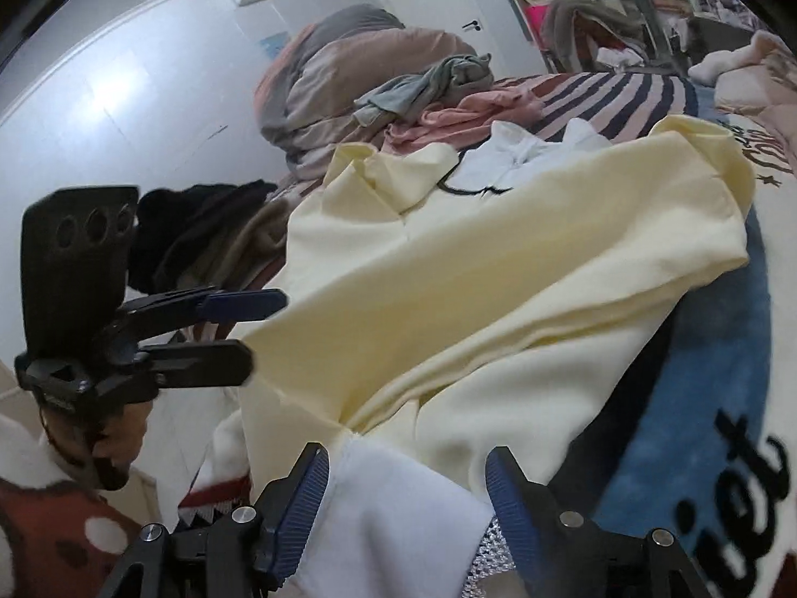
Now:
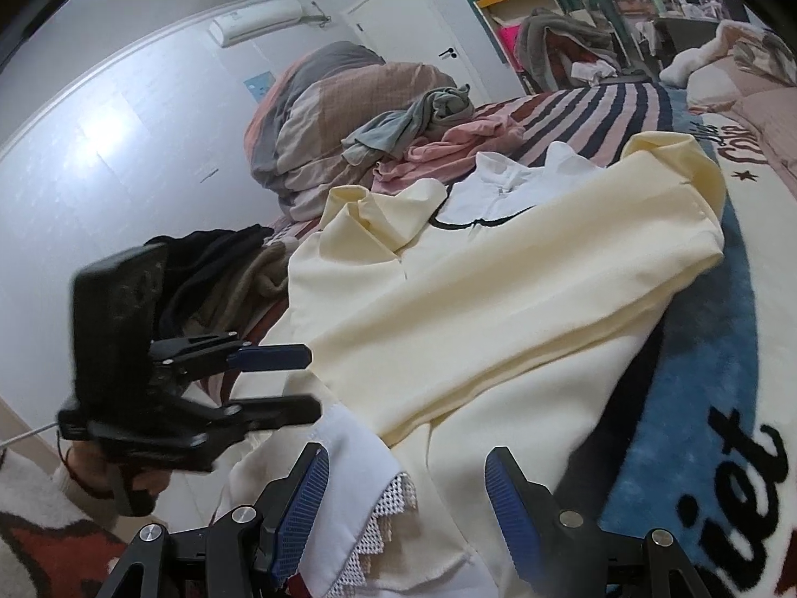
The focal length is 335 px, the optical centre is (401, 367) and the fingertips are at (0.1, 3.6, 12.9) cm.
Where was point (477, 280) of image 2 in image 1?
[482, 247]
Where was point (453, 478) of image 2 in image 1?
[441, 456]
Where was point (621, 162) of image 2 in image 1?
[650, 140]
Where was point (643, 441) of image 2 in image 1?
[646, 436]
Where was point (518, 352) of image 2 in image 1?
[522, 324]
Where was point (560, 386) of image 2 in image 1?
[564, 369]
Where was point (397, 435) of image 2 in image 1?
[385, 411]
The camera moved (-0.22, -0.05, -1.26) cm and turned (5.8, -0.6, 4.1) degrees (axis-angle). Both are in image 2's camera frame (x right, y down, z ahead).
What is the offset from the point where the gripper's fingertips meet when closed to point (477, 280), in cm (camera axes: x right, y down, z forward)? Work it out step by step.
Match in image 1: (482, 247)
Lens distortion: small
Corrected for the turn = (482, 247) rotated by (-5.8, 0.6, -4.1) degrees = (476, 278)
Parallax in y = 278 - 280 = -2 px, too small to triangulate
Estimated depth ≈ 22.2 cm
Right of the camera ≈ 5.2 cm
Down from the camera ≈ -6.0 cm
Offset = (right, down, depth) - fingertips = (5.2, -6.0, 22.2) - (0.1, 3.6, 12.9) = (5.1, -9.6, 9.3) cm
Between the fingers? no
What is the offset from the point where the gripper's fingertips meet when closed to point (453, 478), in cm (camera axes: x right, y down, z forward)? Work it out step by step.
Match in image 1: (441, 456)
Lens distortion: too large to triangulate
Estimated depth ≈ 14.1 cm
Right of the camera ≈ 2.3 cm
Down from the camera ≈ 4.9 cm
Offset = (right, down, depth) - fingertips = (2.3, 4.9, 14.1) - (0.1, 3.6, 12.9) = (2.2, 1.3, 1.2) cm
Between the fingers? maybe
